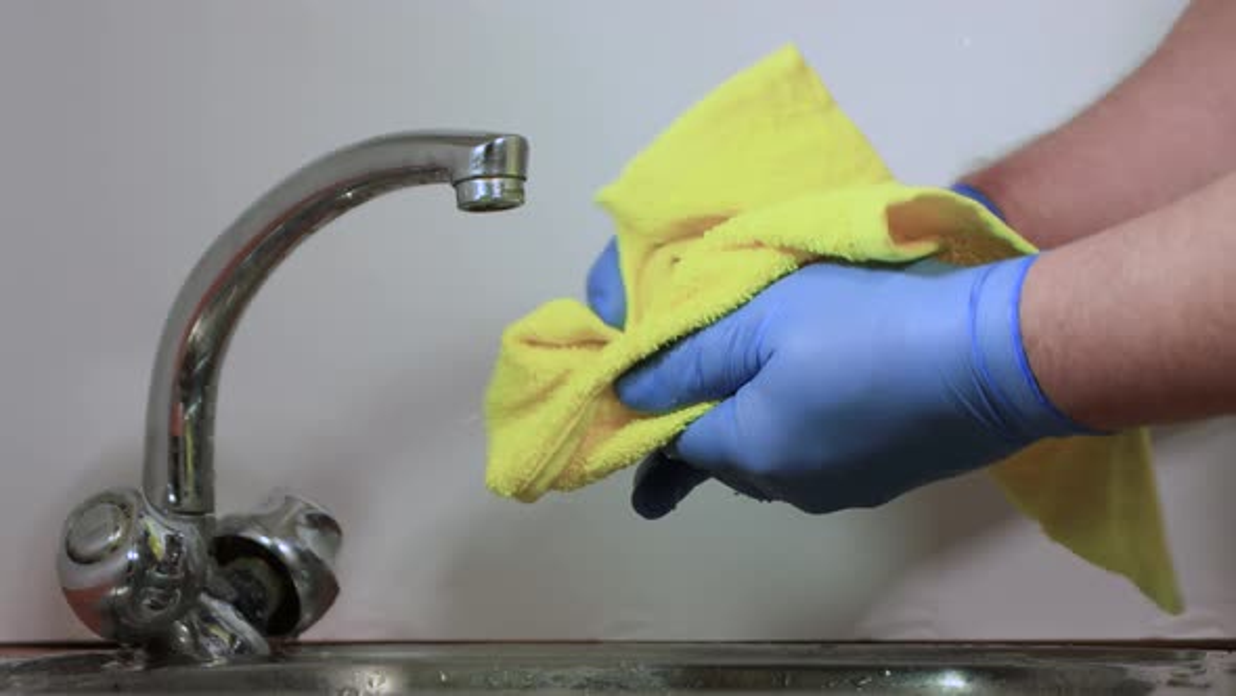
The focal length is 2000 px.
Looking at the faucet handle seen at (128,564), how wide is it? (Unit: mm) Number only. 58
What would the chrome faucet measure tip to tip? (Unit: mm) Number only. 244
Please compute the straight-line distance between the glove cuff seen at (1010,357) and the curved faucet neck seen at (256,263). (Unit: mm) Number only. 317
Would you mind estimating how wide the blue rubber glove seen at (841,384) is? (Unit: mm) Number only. 91
